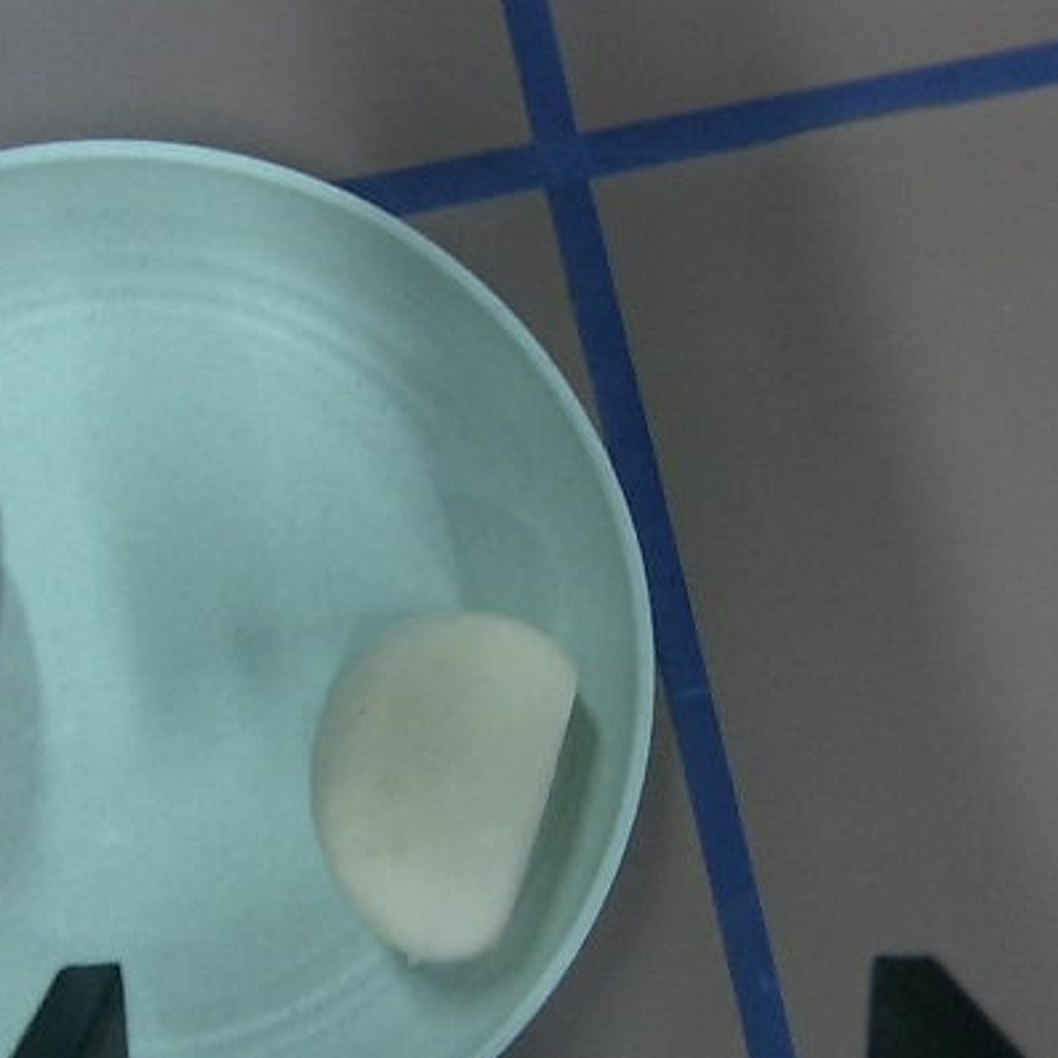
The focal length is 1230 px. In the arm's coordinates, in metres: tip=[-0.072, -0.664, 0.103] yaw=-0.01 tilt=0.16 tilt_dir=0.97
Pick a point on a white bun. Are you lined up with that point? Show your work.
White bun: at (446, 779)
Where the gripper would land: (436, 885)
Gap right in the image ≈ 0.003 m
Gap up in the image ≈ 0.018 m
Image right, in the arm's axes = (cos(yaw), sin(yaw)) = (cos(-0.01), sin(-0.01)) = (1.000, -0.010)
Image up, in the arm's axes = (-sin(yaw), cos(yaw)) = (0.010, 1.000)
Move = gap right × image right + gap up × image up = 0.003 × (1.000, -0.010) + 0.018 × (0.010, 1.000) = (0.003, 0.018) m
Goal = tip + move = (-0.072, -0.664) + (0.003, 0.018) = (-0.069, -0.646) m
Length of the move = √(0.003² + 0.018²) = 0.018 m
Lined up (within 0.02 m)? 0.018 < 0.02, so yes
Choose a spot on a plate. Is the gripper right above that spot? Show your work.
Plate: at (201, 411)
Where the gripper would land: (436, 885)
Gap right in the image ≈ -0.042 m
Gap up in the image ≈ 0.089 m
Image right, in the arm's axes = (cos(yaw), sin(yaw)) = (cos(-0.01), sin(-0.01)) = (1.000, -0.010)
Image up, in the arm's axes = (-sin(yaw), cos(yaw)) = (0.010, 1.000)
Move = gap right × image right + gap up × image up = -0.042 × (1.000, -0.010) + 0.089 × (0.010, 1.000) = (-0.041, 0.089) m
Goal = tip + move = (-0.072, -0.664) + (-0.041, 0.089) = (-0.113, -0.575) m
Length of the move = √((-0.041)² + 0.089²) = 0.098 m
Lined up (within 0.02 m)? 0.098 ≥ 0.02, so no
